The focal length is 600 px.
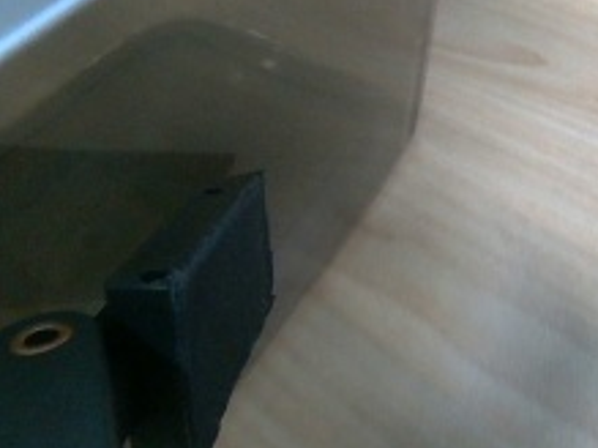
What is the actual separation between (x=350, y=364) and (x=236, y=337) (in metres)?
0.073

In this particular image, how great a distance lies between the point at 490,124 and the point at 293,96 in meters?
0.107

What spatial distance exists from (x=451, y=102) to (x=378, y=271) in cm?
7.0

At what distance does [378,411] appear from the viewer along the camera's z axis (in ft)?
0.477

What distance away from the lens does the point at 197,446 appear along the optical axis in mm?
76

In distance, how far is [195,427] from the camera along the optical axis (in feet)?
0.246

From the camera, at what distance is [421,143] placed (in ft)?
0.623

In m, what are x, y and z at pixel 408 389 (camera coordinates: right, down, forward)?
(0.027, 0.041, 0.147)

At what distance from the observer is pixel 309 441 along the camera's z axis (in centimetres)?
14.4

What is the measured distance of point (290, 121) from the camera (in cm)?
11.1

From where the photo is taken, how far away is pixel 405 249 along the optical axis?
6.64 inches

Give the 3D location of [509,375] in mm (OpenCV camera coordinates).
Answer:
(53, 38, 144)

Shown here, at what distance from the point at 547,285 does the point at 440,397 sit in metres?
0.043

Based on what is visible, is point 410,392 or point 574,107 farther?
point 574,107

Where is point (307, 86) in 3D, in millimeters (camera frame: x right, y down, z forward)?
(2, -26, 110)

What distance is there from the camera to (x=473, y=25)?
0.720ft

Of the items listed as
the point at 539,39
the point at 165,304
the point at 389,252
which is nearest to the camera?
the point at 165,304

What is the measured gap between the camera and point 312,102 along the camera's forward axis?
116 millimetres

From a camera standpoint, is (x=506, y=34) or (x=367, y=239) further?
(x=506, y=34)

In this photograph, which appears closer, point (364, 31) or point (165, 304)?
point (165, 304)

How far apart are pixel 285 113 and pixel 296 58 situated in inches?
0.43

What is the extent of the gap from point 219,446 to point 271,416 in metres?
0.013

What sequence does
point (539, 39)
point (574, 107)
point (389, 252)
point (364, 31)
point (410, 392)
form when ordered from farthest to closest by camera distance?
point (539, 39) > point (574, 107) > point (389, 252) > point (410, 392) > point (364, 31)
